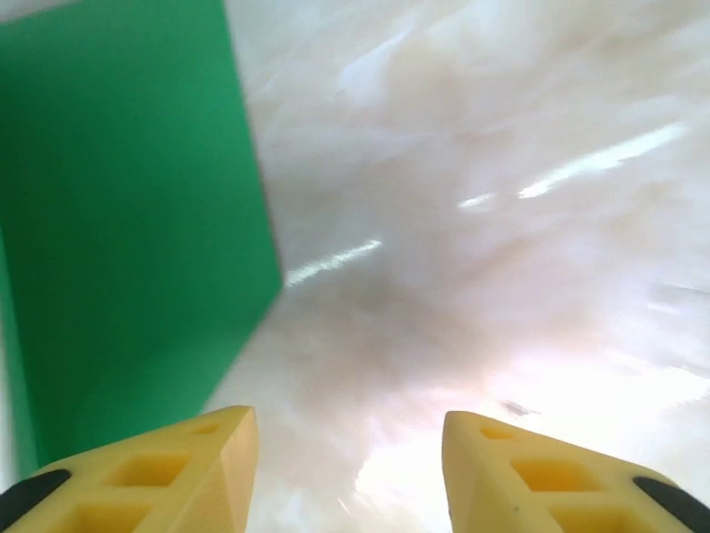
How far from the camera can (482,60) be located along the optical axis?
11.5cm

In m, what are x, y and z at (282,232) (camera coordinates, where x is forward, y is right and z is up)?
(0.130, -0.019, 0.011)

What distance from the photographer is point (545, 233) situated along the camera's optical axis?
12.0 centimetres

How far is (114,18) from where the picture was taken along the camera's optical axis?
0.127 meters

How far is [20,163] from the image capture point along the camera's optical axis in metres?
0.137

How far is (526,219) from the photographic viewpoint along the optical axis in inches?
4.73

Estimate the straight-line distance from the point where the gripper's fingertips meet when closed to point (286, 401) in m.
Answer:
0.049

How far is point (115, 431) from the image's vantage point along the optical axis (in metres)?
0.148

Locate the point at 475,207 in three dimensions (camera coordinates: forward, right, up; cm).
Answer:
(12.1, 3.5, 1.8)

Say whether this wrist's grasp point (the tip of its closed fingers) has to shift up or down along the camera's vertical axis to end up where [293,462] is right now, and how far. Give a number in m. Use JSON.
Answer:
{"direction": "down", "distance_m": 0.028}

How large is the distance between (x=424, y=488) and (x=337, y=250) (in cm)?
8.0

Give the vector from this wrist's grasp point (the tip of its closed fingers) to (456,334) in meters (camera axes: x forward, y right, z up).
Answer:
(0.034, 0.031, 0.015)

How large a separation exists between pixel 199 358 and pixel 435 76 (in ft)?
0.361

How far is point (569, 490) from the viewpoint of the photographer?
0.230ft

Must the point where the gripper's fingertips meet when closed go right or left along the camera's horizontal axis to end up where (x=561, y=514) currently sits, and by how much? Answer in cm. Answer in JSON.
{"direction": "right", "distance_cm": 2.8}

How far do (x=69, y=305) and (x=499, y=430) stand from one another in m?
0.136

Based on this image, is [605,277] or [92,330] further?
[92,330]

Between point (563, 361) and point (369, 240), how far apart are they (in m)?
0.065

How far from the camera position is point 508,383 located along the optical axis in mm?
128

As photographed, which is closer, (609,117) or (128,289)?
(609,117)

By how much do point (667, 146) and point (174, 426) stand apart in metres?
0.134

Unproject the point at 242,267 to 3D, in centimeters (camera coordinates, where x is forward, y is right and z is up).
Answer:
(13.3, -3.2, 0.1)

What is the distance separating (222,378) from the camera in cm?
14.0

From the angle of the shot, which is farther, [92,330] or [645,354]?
[92,330]

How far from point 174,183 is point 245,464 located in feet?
0.281
